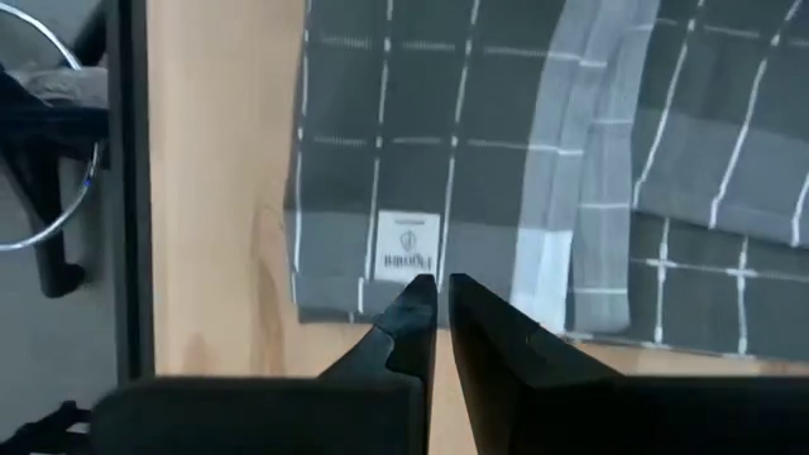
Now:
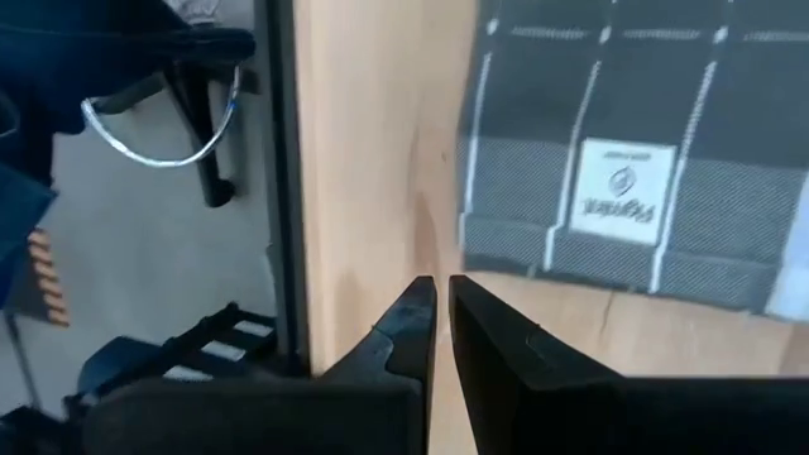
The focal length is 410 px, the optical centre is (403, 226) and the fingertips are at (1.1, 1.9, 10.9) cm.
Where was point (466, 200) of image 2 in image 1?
[295, 262]
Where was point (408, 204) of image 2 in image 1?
[252, 269]
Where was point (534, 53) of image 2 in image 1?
[333, 153]
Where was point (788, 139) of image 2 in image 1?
[504, 207]
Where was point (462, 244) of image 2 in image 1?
[295, 299]
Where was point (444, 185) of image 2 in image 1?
[280, 251]
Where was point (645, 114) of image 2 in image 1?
[417, 192]
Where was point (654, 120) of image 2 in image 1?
[423, 196]
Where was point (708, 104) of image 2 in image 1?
[455, 185]
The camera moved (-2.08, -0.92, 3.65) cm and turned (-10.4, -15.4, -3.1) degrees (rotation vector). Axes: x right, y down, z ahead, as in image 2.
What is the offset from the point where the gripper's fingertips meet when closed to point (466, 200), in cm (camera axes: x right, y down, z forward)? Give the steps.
Same point in image 1: (295, 262)
Lens distortion: small
Corrected for the turn = (295, 262) rotated by (10.4, 15.4, 3.1) degrees = (408, 184)
Shift in x = 408 - 466 = -58 px
Pixels from centre = 408 - 403 = 5 px
Depth = (focal length · move right - pixels from centre · move ahead) / shift = (410 · (-2.08) - 5 · 3.65) / (-58) = (-852.8 - 18.25) / (-58) = -871.05 / (-58) = 15.0 cm
Right of the camera = (x - centre x) · depth / focal length = (466 - 403) · 15.0 / 410 = 2.3 cm
Down from the camera = (y - centre y) · depth / focal length = (200 - 226) · 15.0 / 410 = -1.0 cm
From the fingertips = (right, down, depth) - fingertips = (2.3, -1.0, 15.0) - (1.1, 1.9, 10.9) = (1.2, -2.9, 4.1) cm
Between the fingers? no
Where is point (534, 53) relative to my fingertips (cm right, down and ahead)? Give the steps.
Same point in image 1: (333, 153)
Lens distortion: small
Corrected for the turn = (333, 153) rotated by (10.4, 15.4, 3.1) degrees = (450, 72)
Shift in x = 450 - 534 = -84 px
Pixels from centre = 450 - 403 = 47 px
Depth = (focal length · move right - pixels from centre · move ahead) / shift = (410 · (-2.08) - 47 · 3.65) / (-84) = (-852.8 - 171.55) / (-84) = -1024.35 / (-84) = 12.2 cm
Right of the camera = (x - centre x) · depth / focal length = (534 - 403) · 12.2 / 410 = 3.9 cm
Down from the camera = (y - centre y) · depth / focal length = (53 - 226) · 12.2 / 410 = -5.1 cm
From the fingertips = (right, down, depth) - fingertips = (3.9, -5.1, 12.2) - (1.1, 1.9, 10.9) = (2.8, -7.0, 1.3) cm
Between the fingers? no
